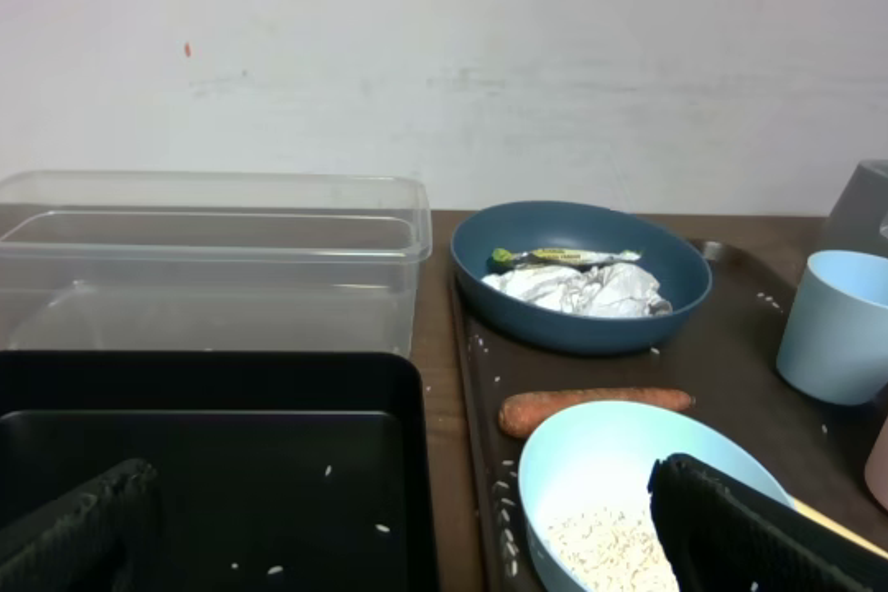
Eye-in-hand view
- If a perception system reported the light blue plastic cup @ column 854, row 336's side relative to the gripper in the camera view without error, which side would it report, left or right?
= right
- If a printed copy of the photo were rotated by 180 degrees once, where would the light blue plastic cup be, left or right?
= left
- In photo terms, if a rope tied to the black tray @ column 240, row 420 is pulled rightwards, does the black tray @ column 240, row 420 move toward the centre or away from the centre?
= toward the centre
- Suppose the lens faces north horizontally: is the light blue bowl @ column 594, row 449 more to the east or west of the image centre?
= east
